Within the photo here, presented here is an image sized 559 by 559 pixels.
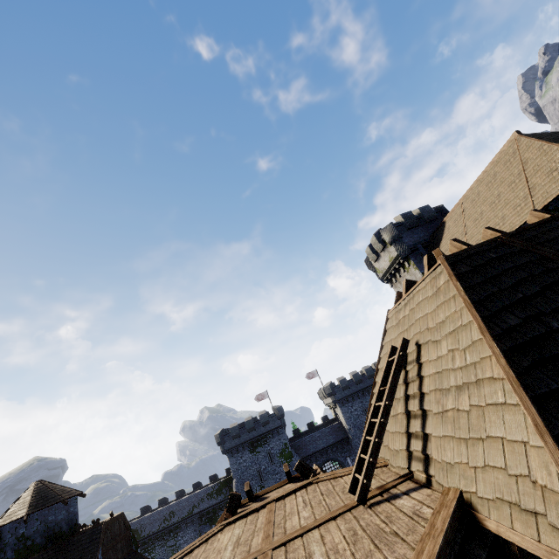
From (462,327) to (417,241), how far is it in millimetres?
26453

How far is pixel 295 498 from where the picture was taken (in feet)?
22.2

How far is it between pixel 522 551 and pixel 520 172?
2076 centimetres

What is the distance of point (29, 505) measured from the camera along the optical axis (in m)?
22.2

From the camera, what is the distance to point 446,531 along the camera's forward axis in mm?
2945

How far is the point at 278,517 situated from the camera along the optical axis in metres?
5.91

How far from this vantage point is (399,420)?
589 cm

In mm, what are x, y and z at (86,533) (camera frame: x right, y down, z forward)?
(-15149, 19958, 21984)

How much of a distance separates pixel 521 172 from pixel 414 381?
1837 cm

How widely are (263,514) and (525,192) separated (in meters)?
20.5

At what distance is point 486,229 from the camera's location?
19.9ft

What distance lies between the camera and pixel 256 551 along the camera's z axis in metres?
4.61

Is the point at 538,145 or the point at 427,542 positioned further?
the point at 538,145

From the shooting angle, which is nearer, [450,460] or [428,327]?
[450,460]

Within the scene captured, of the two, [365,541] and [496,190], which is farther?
[496,190]

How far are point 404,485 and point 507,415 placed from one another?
8.56 ft

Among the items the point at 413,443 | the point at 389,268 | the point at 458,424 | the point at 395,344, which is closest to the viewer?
the point at 458,424

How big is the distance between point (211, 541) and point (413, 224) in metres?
29.1

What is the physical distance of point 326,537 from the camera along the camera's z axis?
4141 mm

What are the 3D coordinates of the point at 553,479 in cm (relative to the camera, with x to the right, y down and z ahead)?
(239, 175, 244)

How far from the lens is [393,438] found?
238 inches

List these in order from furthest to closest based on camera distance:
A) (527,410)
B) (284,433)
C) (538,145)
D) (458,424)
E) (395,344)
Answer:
(284,433) → (538,145) → (395,344) → (458,424) → (527,410)

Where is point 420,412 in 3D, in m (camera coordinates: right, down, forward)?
(2.56, 2.42, 5.07)
